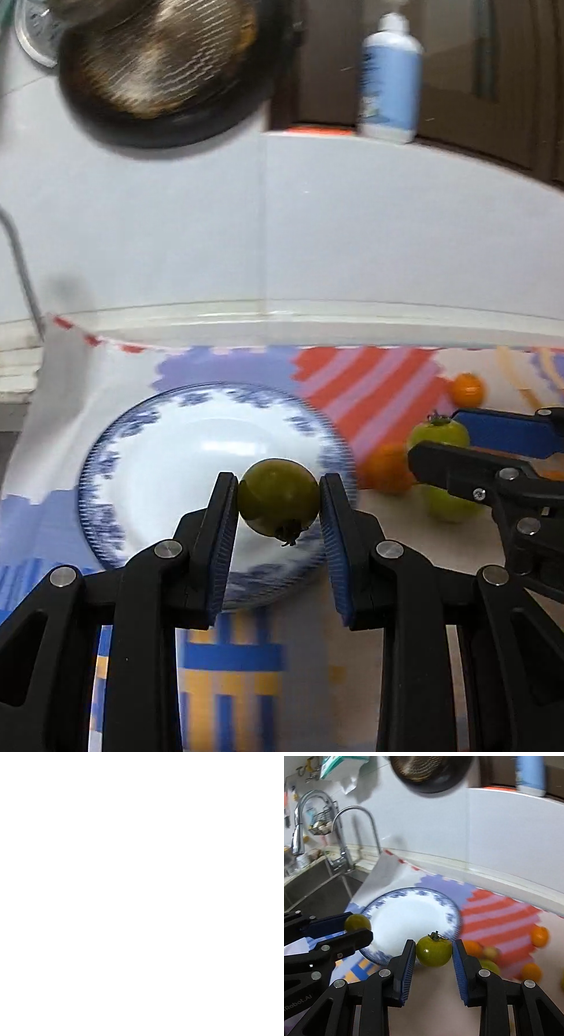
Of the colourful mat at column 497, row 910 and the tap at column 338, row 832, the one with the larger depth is the tap.
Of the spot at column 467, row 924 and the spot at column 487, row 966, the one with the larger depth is the spot at column 467, row 924.
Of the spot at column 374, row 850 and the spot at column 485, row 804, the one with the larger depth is the spot at column 374, row 850.
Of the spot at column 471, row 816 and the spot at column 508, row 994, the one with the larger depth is the spot at column 471, row 816.
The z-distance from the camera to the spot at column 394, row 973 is 8 centimeters.
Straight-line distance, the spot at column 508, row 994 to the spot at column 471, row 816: 33 centimeters.
